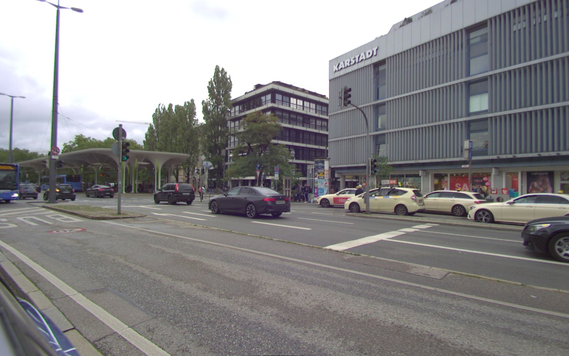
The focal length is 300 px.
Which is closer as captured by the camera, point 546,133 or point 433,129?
point 546,133

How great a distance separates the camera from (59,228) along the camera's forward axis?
9.10 meters

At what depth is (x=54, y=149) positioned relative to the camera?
21.7 metres

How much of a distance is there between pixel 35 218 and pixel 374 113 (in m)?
37.2

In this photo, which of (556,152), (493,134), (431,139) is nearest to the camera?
(556,152)

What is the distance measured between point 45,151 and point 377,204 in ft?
76.0

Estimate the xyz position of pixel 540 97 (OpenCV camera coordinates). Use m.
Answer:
(22.38, -6.66, 25.43)

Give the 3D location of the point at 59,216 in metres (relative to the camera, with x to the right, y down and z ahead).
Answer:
(-9.50, 1.65, 12.72)

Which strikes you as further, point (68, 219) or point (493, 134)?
point (493, 134)

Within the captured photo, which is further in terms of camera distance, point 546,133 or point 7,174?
point 546,133

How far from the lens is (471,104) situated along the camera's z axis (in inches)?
1202

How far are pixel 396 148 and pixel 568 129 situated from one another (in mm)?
15187

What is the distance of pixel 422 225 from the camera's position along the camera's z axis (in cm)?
1132

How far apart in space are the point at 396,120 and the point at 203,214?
29.6 meters

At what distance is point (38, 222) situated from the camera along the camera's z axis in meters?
10.7

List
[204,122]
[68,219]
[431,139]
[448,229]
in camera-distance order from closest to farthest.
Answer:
[448,229] < [68,219] < [431,139] < [204,122]

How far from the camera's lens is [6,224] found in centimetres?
1027

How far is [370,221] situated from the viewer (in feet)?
41.9

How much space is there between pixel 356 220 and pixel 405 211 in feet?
15.2

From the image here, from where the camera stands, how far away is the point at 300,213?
16.3 metres

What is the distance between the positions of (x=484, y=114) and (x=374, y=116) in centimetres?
1336

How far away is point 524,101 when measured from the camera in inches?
1045

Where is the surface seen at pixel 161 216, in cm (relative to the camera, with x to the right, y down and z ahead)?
(-497, 162, 1242)
